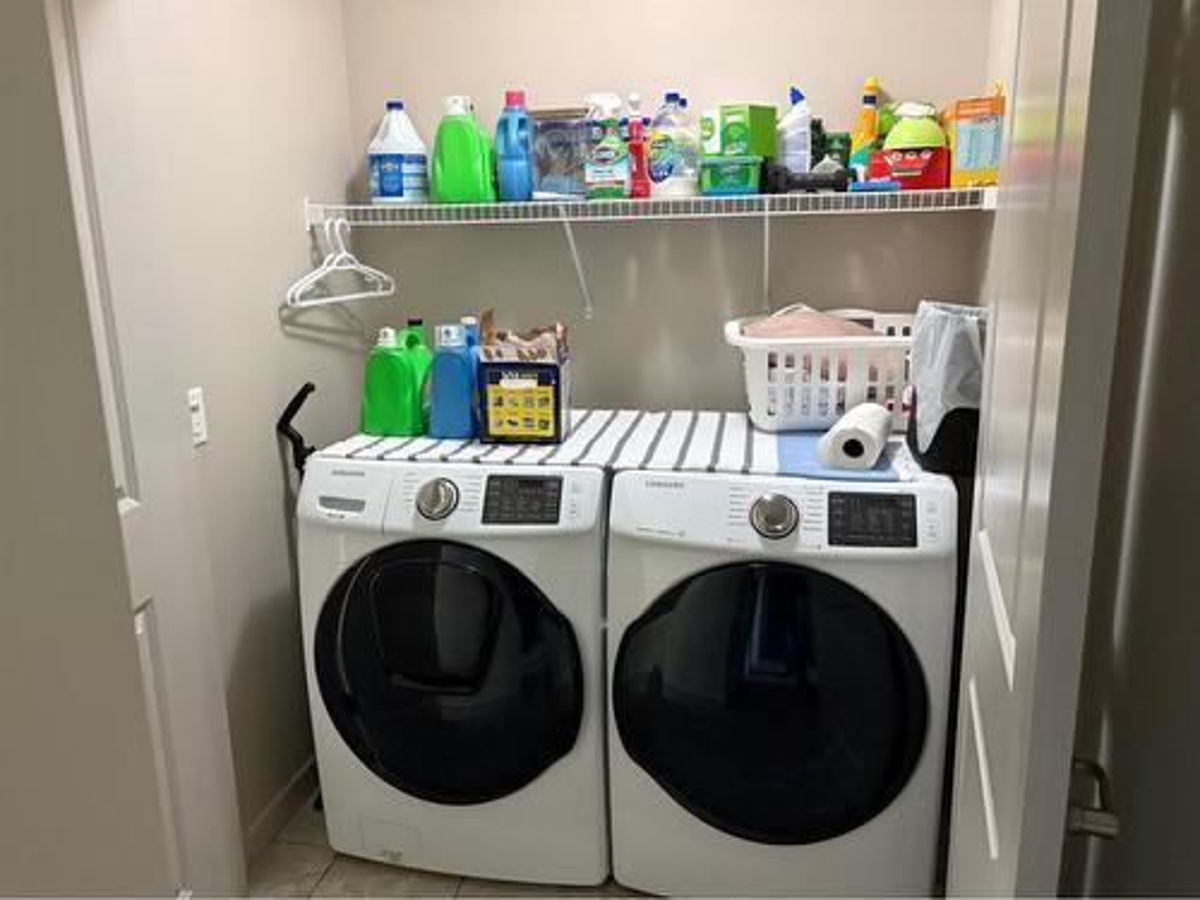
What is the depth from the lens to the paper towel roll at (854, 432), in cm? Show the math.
Edges: (821, 437), (888, 437)
Physical span across the line of sight ≈ 13.1 cm
Apparent span = 888 − 821 = 67 px
Focal length ≈ 920 px
Distance from the camera = focal length × physical span / apparent span = 920 × 13.1 / 67 = 179.9 cm
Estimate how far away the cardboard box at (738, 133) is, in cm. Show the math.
Edges: (700, 130), (776, 130)
Physical span across the line of sight ≈ 17.5 cm
Apparent span = 776 − 700 = 76 px
Distance from the camera = focal length × physical span / apparent span = 920 × 17.5 / 76 = 211.8 cm
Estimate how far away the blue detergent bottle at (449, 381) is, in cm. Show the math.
Edges: (455, 323), (451, 439)
Physical span across the line of sight ≈ 26.4 cm
Apparent span = √((455 − 451)² + (439 − 323)²) = 116 px
Distance from the camera = focal length × physical span / apparent span = 920 × 26.4 / 116 = 209.4 cm
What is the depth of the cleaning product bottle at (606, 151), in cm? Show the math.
Edges: (606, 92), (606, 198)
Physical span across the line of sight ≈ 24.9 cm
Apparent span = 198 − 92 = 106 px
Distance from the camera = focal length × physical span / apparent span = 920 × 24.9 / 106 = 216.1 cm
